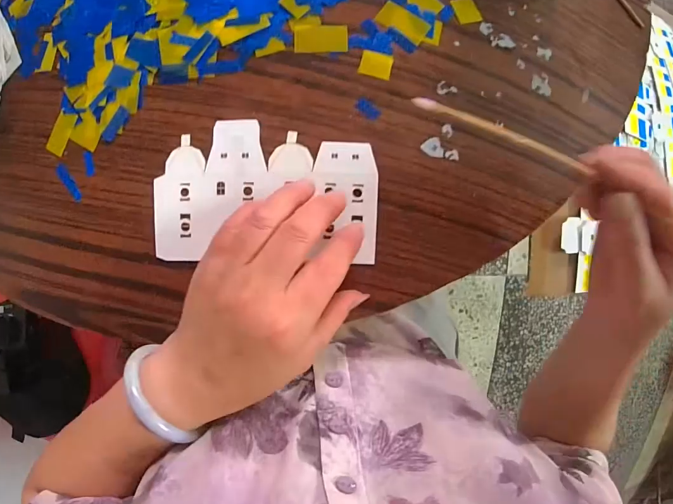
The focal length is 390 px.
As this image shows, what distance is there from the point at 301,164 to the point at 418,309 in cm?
22.6

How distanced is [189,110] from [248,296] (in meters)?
0.143

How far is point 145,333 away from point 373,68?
0.257 metres

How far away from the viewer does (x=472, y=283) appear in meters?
1.021

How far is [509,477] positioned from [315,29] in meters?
0.320

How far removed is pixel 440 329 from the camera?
17.00 inches

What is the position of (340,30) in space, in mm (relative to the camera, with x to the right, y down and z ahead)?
(5, -155, 239)

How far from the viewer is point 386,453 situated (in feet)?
0.746

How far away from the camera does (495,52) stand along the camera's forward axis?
0.803ft

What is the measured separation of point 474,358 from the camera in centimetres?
105.8

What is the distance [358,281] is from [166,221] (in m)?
0.141

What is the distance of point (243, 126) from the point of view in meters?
0.248

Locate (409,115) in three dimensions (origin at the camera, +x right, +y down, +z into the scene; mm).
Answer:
(50, -93, 251)

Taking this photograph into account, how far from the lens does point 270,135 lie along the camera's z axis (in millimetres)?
250

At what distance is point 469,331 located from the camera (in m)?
1.044

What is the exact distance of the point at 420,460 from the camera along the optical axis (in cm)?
21.9

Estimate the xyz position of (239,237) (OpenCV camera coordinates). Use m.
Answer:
(-0.054, -0.009, 0.213)
